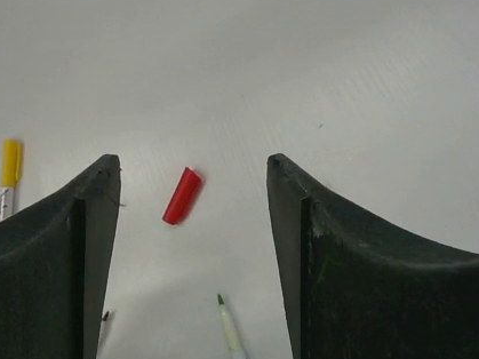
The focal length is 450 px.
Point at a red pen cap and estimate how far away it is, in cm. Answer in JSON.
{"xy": [182, 196], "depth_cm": 31.9}
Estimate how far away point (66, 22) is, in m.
0.41
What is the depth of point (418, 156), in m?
0.28
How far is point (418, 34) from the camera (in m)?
0.30
